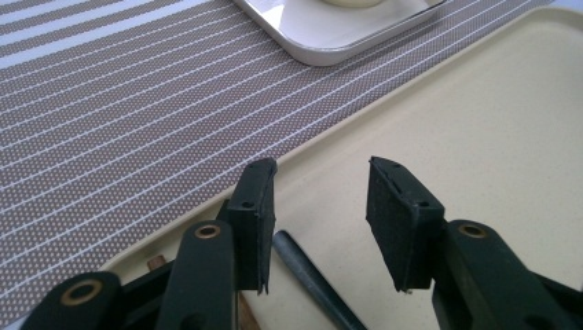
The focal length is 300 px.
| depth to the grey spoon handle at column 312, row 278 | 122 mm. |
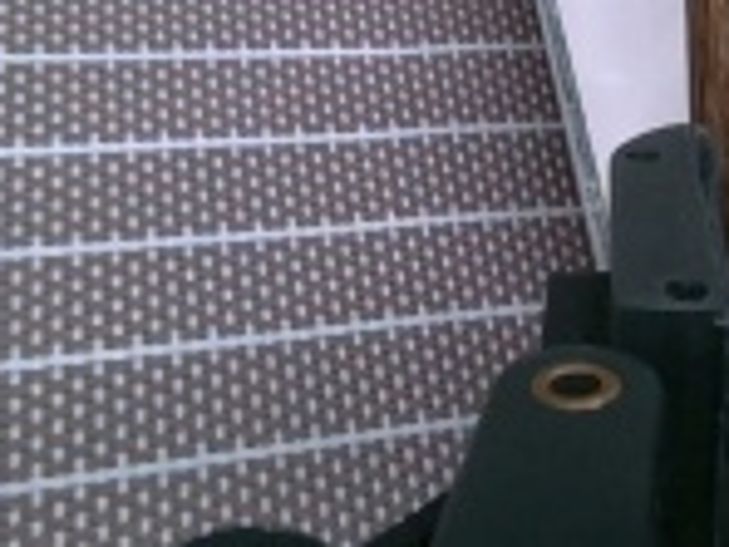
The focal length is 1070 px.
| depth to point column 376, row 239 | 135 mm. |
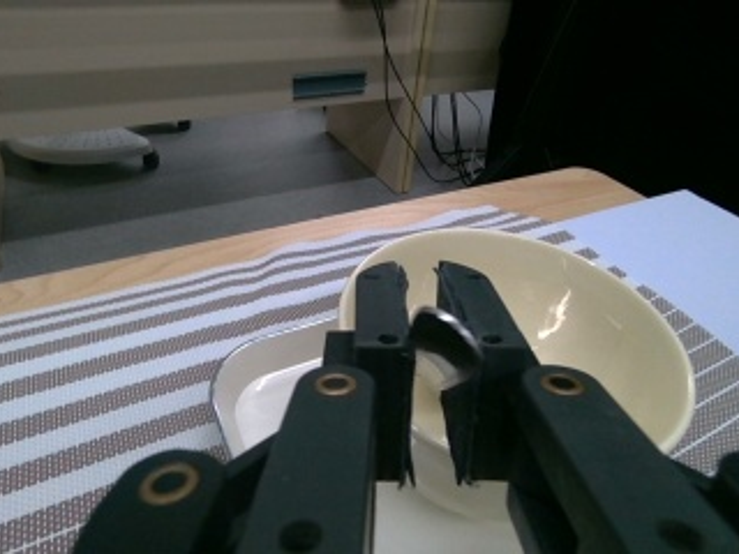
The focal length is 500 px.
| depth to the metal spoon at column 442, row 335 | 85 mm. |
